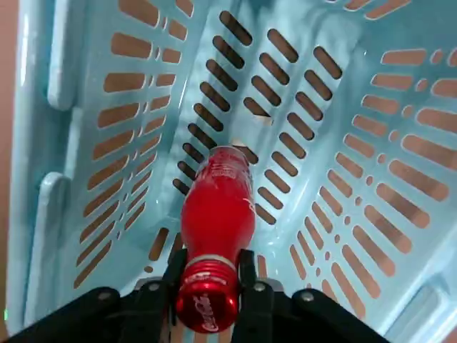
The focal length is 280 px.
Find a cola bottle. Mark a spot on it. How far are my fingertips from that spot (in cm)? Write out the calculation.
Where the fingertips would meet: pixel (215, 265), depth ≈ 15.6 cm
Cola bottle: pixel (214, 214), depth ≈ 16.4 cm
Forward = object depth - fingertip depth = 16.4 - 15.6 = 0.8 cm
Right of the fingertips ≈ -0.1 cm
Down from the fingertips ≈ -2.8 cm
Distance = √(forward² + right² + down²) = √(0.8² + (-0.1)² + (-2.8)²) = 2.9 cm
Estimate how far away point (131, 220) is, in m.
0.27
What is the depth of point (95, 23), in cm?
11.5
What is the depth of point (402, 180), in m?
0.19
